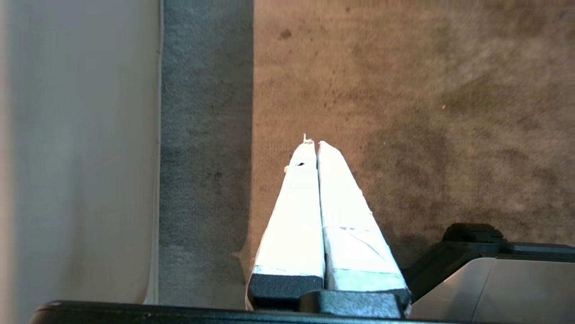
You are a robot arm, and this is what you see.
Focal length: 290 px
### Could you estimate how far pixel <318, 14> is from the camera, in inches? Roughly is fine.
About 24 inches

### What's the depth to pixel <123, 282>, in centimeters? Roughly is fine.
About 36 centimeters

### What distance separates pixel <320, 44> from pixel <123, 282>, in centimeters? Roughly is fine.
About 55 centimeters

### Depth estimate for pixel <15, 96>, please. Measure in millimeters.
About 210 millimeters

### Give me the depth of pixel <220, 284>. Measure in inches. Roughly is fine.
About 25 inches

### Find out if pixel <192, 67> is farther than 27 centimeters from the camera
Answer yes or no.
Yes

